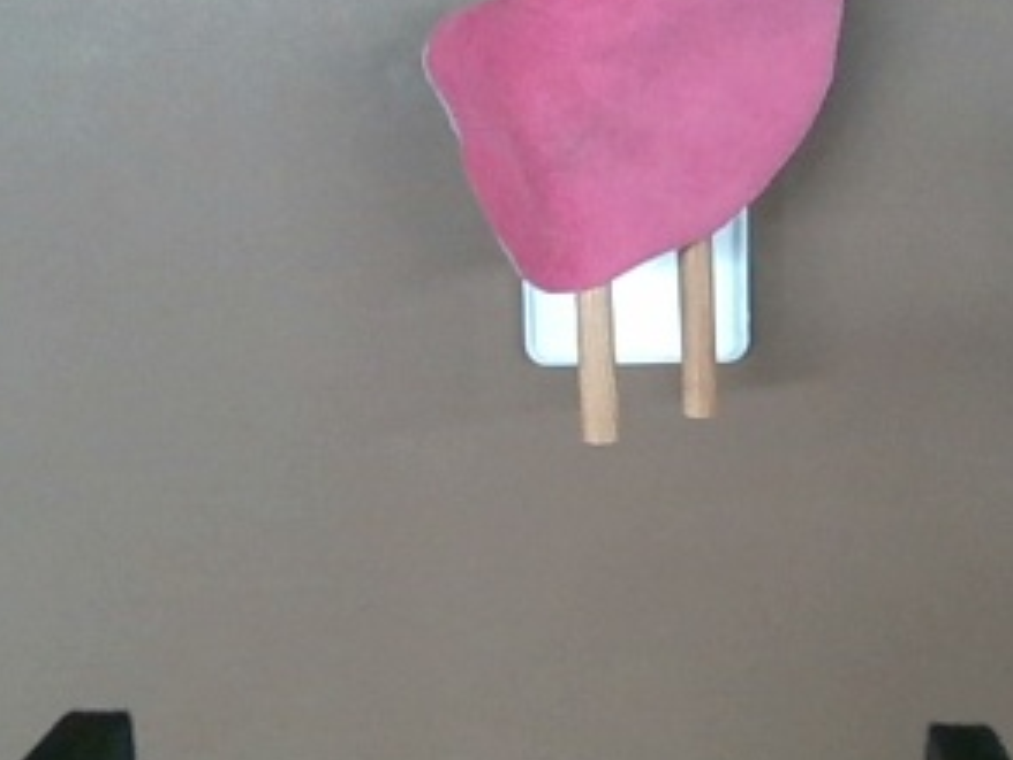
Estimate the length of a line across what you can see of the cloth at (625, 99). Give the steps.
True size ≈ 16.1 cm
Edges: (463, 164), (842, 13)
Size in pixels = √((842 - 463)² + (164 - 13)²) = 408 px
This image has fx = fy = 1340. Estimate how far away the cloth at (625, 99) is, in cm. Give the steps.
Distance = focal length · true size / size in pixels = 1340 · 16.1 / 408 = 52.9 cm
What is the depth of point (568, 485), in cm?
65.8
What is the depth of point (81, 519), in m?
0.665
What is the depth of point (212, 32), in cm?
61.8
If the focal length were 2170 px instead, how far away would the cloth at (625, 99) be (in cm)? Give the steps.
Distance = focal length · true size / size in pixels = 2170 · 16.1 / 408 = 85.6 cm
